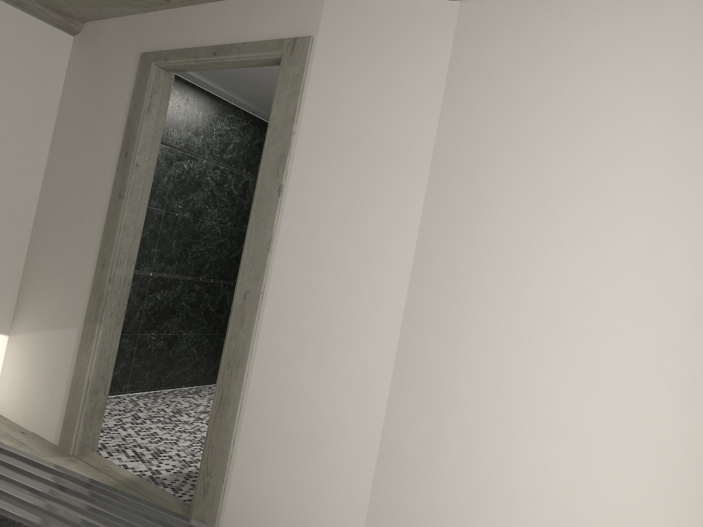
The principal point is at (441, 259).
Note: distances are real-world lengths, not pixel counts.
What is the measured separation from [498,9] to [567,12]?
1.08 feet

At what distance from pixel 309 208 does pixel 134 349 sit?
3.21 meters

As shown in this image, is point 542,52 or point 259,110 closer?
point 542,52

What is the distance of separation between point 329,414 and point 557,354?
3.66 ft

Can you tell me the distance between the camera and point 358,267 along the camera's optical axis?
2.79 m

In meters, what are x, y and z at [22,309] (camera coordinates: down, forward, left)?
(0.35, 4.15, 2.89)

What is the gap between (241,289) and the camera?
3026 millimetres

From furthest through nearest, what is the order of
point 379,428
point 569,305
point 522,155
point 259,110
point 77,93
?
point 259,110 → point 77,93 → point 379,428 → point 522,155 → point 569,305

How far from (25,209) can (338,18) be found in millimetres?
2792

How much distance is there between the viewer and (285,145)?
301cm

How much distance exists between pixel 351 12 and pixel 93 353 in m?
2.53

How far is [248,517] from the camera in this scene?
112 inches

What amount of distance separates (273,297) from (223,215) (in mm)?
3355

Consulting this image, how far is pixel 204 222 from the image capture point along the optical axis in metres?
5.73

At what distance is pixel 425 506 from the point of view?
249 cm

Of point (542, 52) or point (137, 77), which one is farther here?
point (137, 77)

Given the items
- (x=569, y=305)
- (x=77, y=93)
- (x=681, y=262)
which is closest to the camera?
(x=681, y=262)

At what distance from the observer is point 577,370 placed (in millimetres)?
2244

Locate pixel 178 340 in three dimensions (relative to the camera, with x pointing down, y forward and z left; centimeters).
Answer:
(76, 564, 248)

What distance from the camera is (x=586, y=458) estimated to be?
2.18 m

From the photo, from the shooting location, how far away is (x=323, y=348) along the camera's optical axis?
9.20 ft

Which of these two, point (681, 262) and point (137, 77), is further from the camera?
point (137, 77)

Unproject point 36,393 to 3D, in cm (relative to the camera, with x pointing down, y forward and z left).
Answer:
(88, 391, 264)
